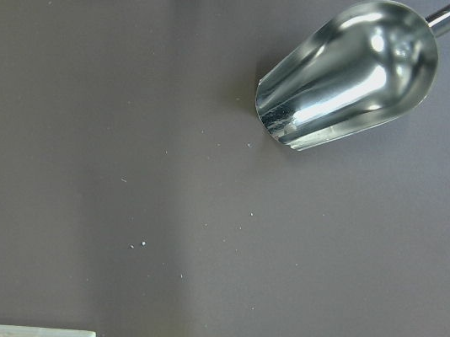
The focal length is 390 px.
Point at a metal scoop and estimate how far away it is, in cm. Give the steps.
Pixel: (347, 77)
Edges: (341, 13), (406, 111)
Apparent size = sqrt((406 - 341)^2 + (111 - 13)^2) = 118 px
Real size: about 9.6 cm
Distance = focal length * real size / apparent size = 390 * 9.6 / 118 = 31.7 cm
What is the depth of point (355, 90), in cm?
32.3
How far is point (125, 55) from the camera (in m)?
0.352
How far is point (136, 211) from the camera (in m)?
0.355
